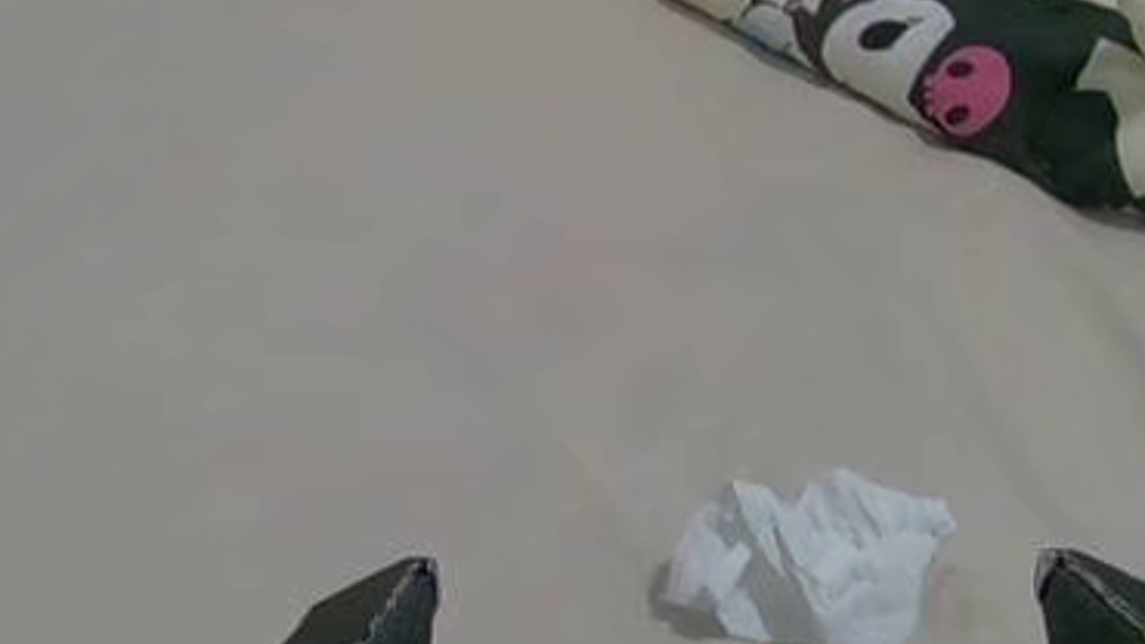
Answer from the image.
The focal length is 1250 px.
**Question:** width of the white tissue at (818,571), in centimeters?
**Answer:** 5.7 cm

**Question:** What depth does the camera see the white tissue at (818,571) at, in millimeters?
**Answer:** 290 mm

